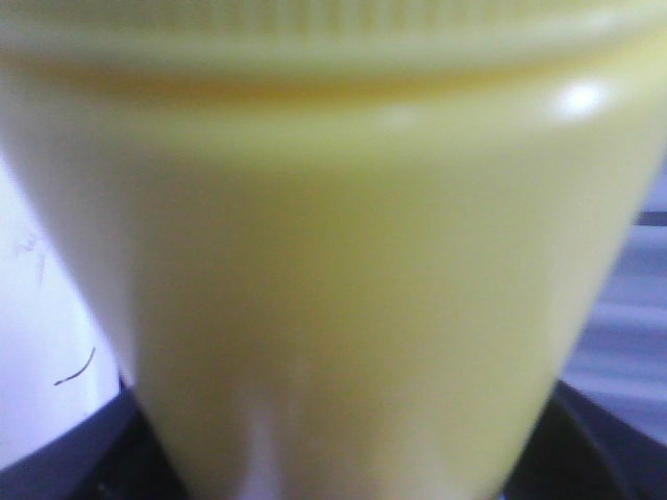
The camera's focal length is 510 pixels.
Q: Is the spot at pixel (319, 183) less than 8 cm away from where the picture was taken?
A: yes
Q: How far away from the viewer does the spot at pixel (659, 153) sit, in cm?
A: 10.0 cm
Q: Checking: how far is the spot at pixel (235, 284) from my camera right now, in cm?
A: 4.8 cm
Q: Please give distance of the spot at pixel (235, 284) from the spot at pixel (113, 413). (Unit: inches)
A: 1.1 in
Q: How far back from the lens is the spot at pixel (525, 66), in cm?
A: 6.9 cm
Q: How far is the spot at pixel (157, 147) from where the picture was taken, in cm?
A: 5.1 cm
